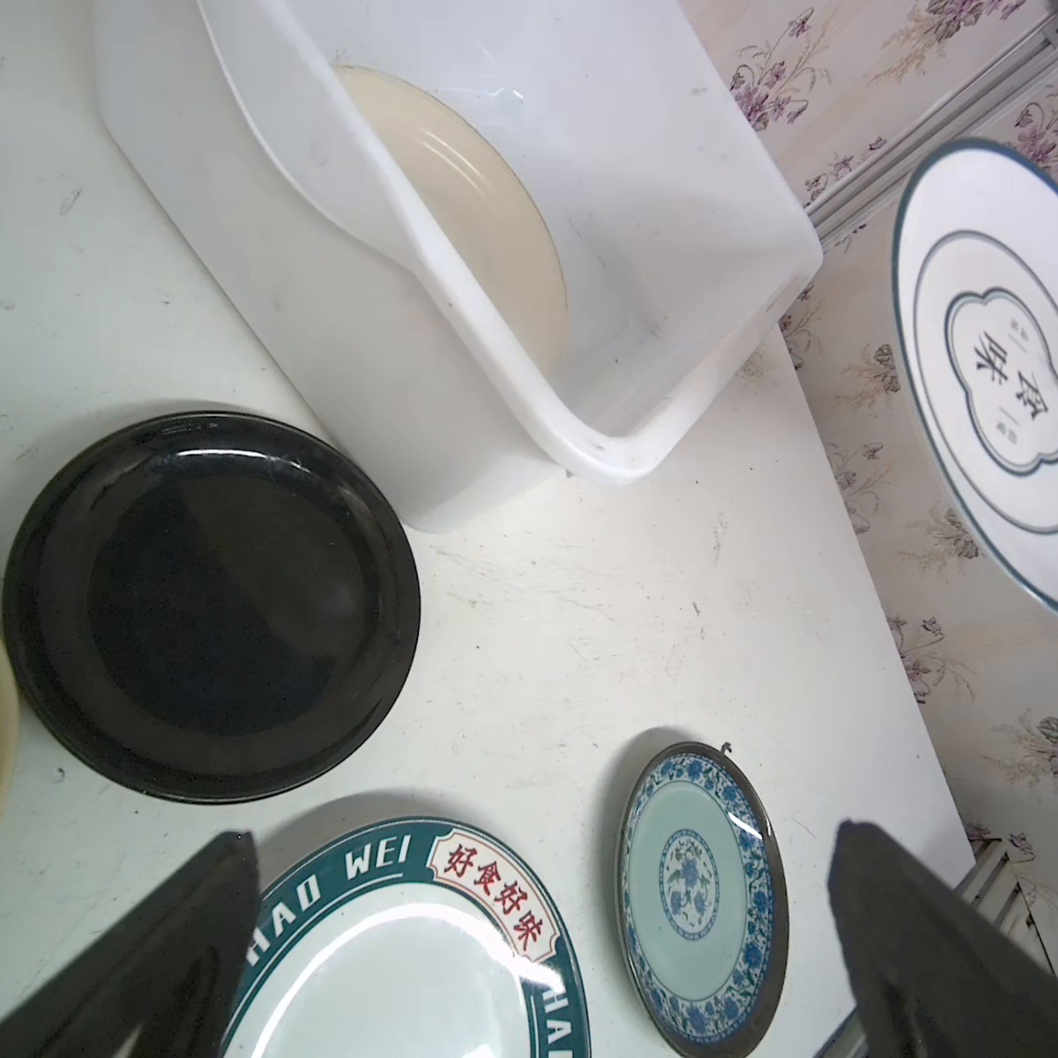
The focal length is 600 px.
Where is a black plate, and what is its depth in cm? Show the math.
Position in the image: (212, 585)
Endpoints: (211, 412), (211, 801)
Span in the image = 801 - 412 = 389 px
Real span ≈ 14.5 cm
Distance from the camera = focal length * real span / span in the image = 600 * 14.5 / 389 = 22.4 cm
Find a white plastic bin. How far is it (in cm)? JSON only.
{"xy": [588, 85], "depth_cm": 51.0}
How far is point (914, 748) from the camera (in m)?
0.612
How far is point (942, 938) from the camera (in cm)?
7.0
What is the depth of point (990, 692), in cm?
68.3
